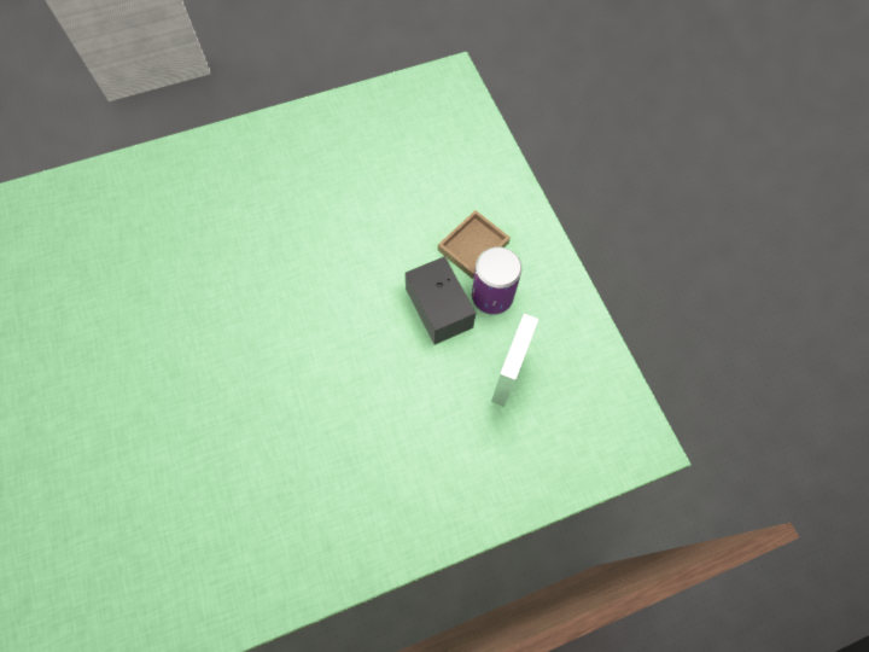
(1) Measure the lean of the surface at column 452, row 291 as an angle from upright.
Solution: roughly 90°
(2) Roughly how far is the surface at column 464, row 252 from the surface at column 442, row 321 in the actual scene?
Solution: roughly 17.4 cm
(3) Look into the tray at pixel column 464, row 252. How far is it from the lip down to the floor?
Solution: roughly 1.5 cm
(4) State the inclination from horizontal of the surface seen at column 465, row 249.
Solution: roughly 0°
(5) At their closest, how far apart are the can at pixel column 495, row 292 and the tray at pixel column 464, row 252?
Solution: roughly 1.1 cm
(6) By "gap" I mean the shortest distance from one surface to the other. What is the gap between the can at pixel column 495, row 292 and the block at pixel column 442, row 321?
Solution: roughly 2.0 cm
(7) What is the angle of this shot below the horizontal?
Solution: roughly 67°
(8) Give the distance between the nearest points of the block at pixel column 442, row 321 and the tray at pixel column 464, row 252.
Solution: roughly 2.6 cm
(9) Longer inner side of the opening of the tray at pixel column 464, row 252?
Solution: roughly 8.8 cm
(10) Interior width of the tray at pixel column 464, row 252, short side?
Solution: roughly 7.2 cm
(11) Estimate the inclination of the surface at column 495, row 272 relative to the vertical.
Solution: roughly 90°
